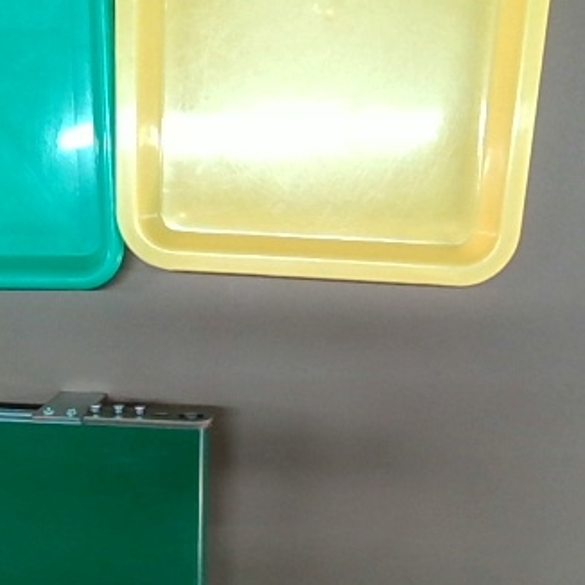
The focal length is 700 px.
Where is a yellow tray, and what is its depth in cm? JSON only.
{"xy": [325, 106], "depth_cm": 46.1}
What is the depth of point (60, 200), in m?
0.480
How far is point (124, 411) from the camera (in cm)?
46.3
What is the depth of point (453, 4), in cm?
44.4
